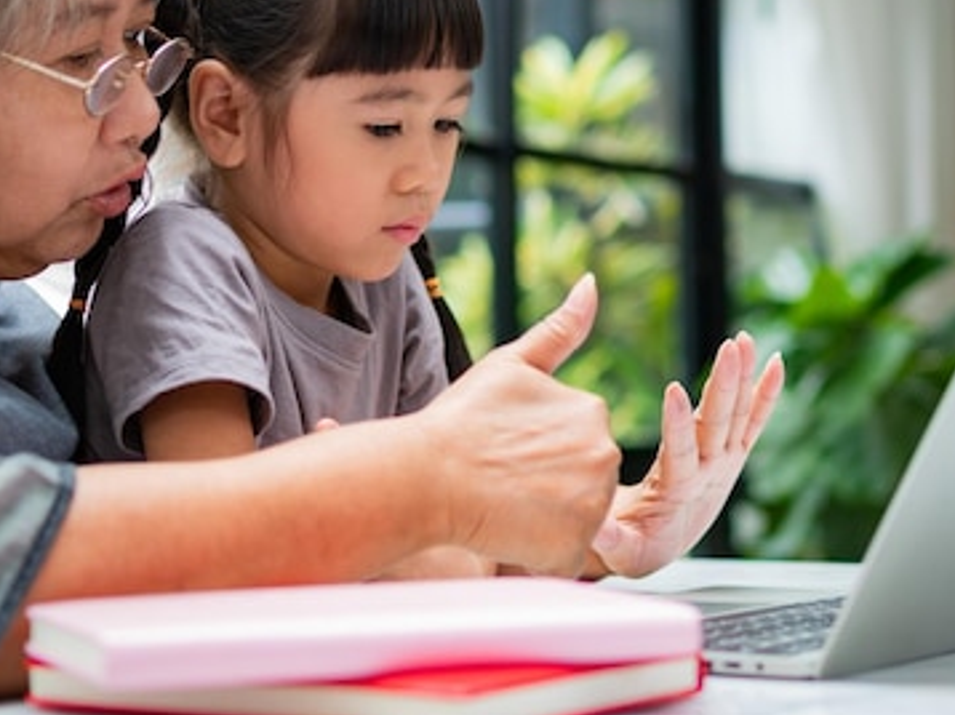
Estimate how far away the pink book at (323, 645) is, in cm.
81.4
